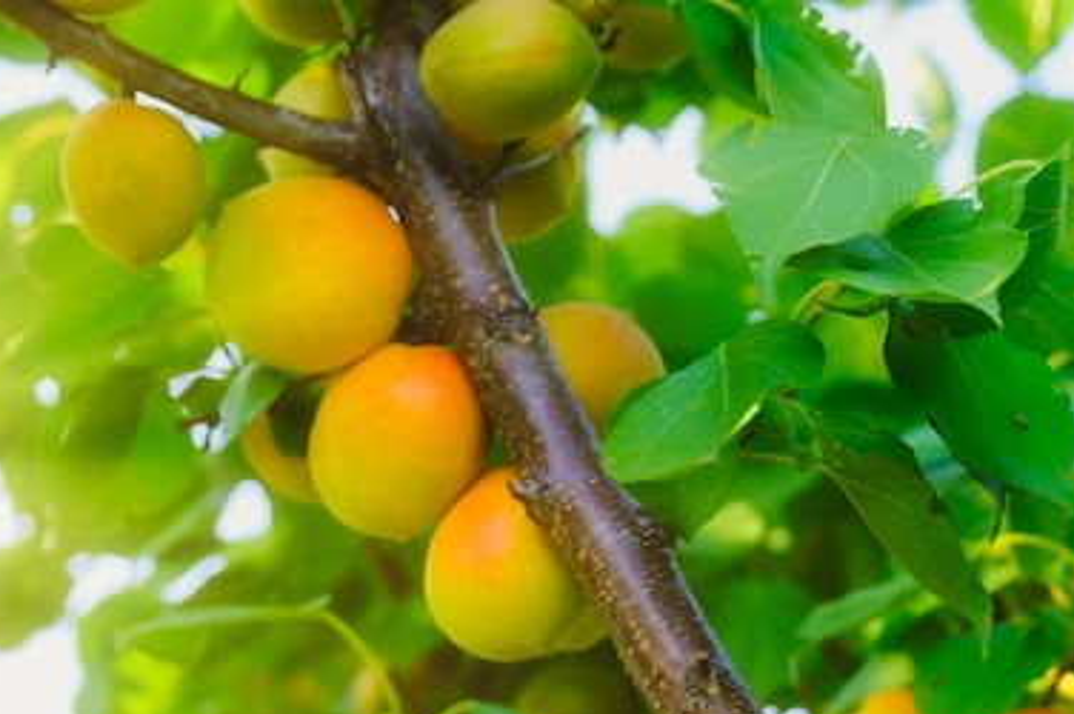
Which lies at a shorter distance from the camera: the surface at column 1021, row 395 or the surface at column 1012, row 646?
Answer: Of the surface at column 1021, row 395 and the surface at column 1012, row 646, the shallower in depth is the surface at column 1021, row 395.
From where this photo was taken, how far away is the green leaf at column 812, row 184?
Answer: The green leaf at column 812, row 184 sits 60.7cm from the camera.
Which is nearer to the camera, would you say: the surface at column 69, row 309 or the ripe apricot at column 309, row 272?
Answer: Comparing the surface at column 69, row 309 with the ripe apricot at column 309, row 272, the nearer to the camera is the ripe apricot at column 309, row 272.
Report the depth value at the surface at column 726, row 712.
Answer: Measured from the camera, the surface at column 726, row 712 is 62.1cm away.
